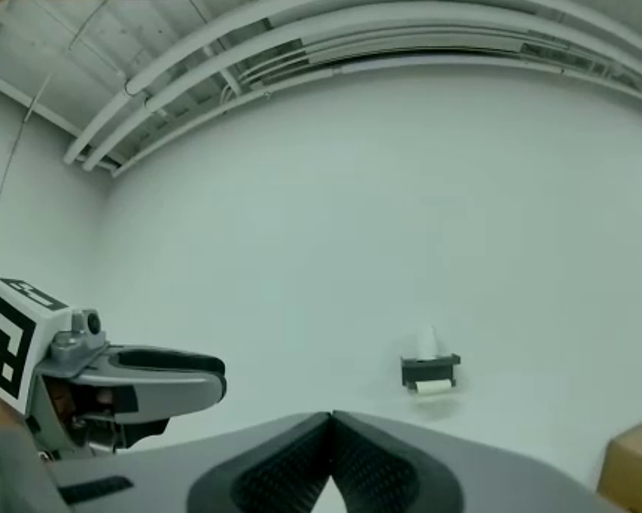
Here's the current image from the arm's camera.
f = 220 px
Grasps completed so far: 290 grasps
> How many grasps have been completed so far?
So far, 290 grasps have been completed.
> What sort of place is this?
It's an indoor space with plain pale walls and exposed pipes along the ceiling.
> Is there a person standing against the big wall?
No, nobody is standing against the wall.
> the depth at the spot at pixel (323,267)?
793 millimeters
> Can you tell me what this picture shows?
Dark-tipped gripper fingers are in front of a large pale wall with a small dark fixture on it, with another gripper-like device bearing a black-and-white marker at the left and pipes overhead.
